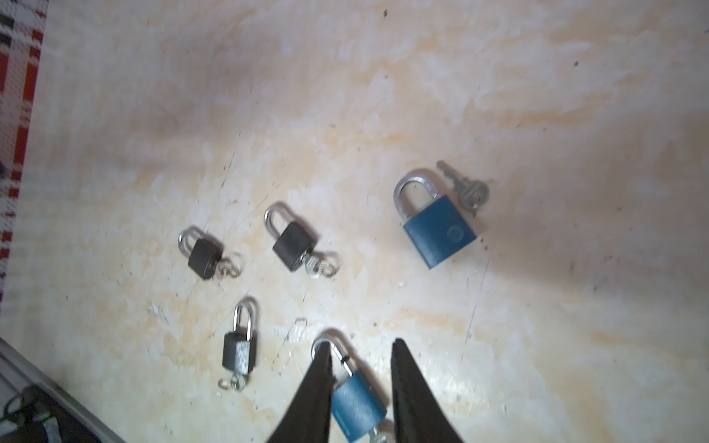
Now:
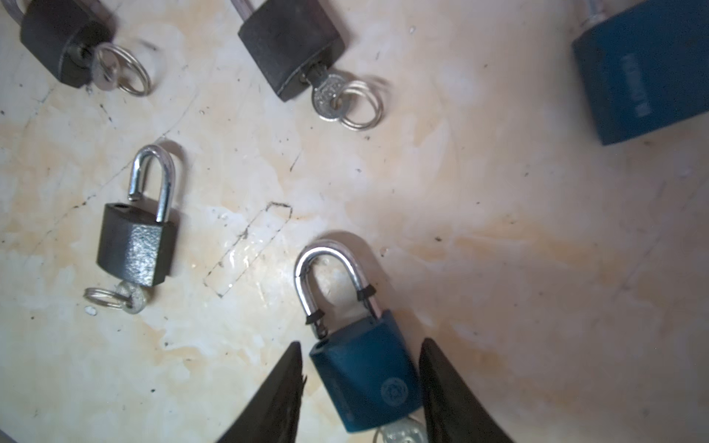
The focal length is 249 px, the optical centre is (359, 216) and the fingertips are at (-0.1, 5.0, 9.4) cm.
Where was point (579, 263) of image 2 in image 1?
[443, 325]
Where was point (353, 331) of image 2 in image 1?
[343, 382]
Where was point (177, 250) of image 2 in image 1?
[257, 352]
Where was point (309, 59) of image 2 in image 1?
[301, 255]
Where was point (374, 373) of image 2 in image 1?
[355, 402]
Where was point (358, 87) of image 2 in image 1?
[324, 259]
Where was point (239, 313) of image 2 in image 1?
[290, 382]
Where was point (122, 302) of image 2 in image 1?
[234, 386]
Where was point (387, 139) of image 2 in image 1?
[342, 279]
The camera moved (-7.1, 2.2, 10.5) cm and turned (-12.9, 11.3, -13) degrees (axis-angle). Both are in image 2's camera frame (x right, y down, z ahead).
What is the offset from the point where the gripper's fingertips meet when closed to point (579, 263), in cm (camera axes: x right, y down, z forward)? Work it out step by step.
Match in image 1: (443, 325)
Lens distortion: small
With the camera's turn undone = (443, 325) rotated by (12.9, -11.3, 13) degrees = (370, 270)
Parallax in x = 370 - 579 = -209 px
Pixels from centre = 370 - 359 = 11 px
Depth = (focal length · move right - pixels from centre · move ahead) / parallax = (249 · (-7.1) - 11 · 10.5) / (-209) = (-1767.9 - 115.5) / (-209) = -1883.4 / (-209) = 9.0 cm
Right of the camera = (x - centre x) · depth / focal length = (579 - 359) · 9.0 / 249 = 8.0 cm
Down from the camera = (y - centre y) · depth / focal length = (263 - 216) · 9.0 / 249 = 1.7 cm
Offset = (right, down, depth) - fingertips = (8.0, 1.7, 9.0) - (-0.1, 5.0, 9.4) = (8.1, -3.3, -0.4) cm
Between the fingers? no
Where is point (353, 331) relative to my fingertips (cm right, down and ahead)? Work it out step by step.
Match in image 1: (343, 382)
Lens distortion: small
With the camera's turn undone = (343, 382) rotated by (12.9, -11.3, 13) degrees = (268, 304)
Parallax in x = 268 - 353 = -85 px
Pixels from centre = 268 - 359 = -91 px
Depth = (focal length · move right - pixels from centre · move ahead) / parallax = (249 · (-7.1) - (-91) · 10.5) / (-85) = (-1767.9 - (-955.5)) / (-85) = -812.4 / (-85) = 9.6 cm
Right of the camera ≈ -0.2 cm
Down from the camera ≈ 4.1 cm
Offset = (right, down, depth) - fingertips = (-0.2, 4.1, 9.6) - (-0.1, 5.0, 9.4) = (-0.1, -0.9, 0.2) cm
Between the fingers? maybe
